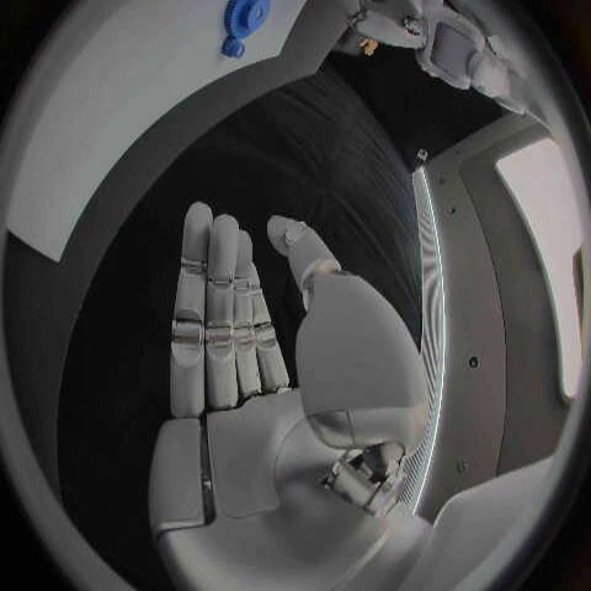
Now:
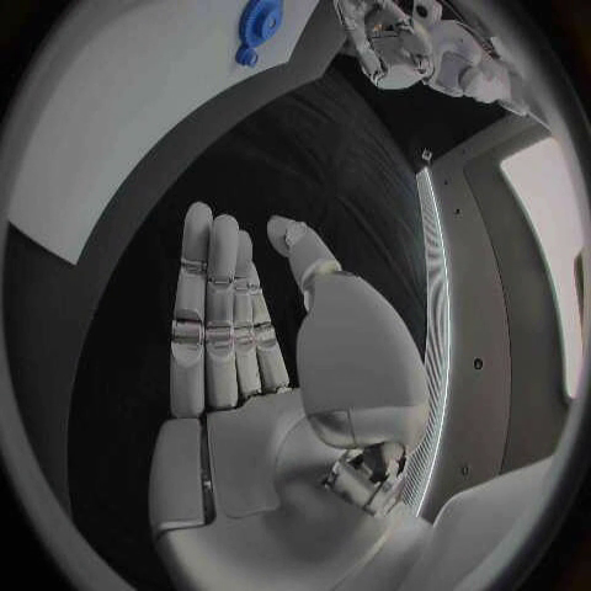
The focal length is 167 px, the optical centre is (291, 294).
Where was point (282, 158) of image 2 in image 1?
[277, 155]
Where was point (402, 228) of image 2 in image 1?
[398, 227]
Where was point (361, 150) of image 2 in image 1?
[357, 149]
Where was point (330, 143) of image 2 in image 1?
[326, 141]
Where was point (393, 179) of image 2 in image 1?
[389, 178]
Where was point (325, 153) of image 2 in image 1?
[321, 151]
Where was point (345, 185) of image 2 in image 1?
[341, 183]
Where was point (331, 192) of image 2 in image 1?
[327, 190]
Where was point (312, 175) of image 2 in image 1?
[307, 173]
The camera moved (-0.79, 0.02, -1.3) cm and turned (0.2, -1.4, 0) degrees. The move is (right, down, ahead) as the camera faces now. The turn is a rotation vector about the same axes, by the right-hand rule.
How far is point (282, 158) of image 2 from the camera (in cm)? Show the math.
Same point in image 1: (277, 155)
Lens distortion: too large to triangulate
Depth by eye ≈ 70.8 cm
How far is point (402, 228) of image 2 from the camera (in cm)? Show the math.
Same point in image 1: (398, 227)
Lens distortion: too large to triangulate
Depth by eye ≈ 133.2 cm
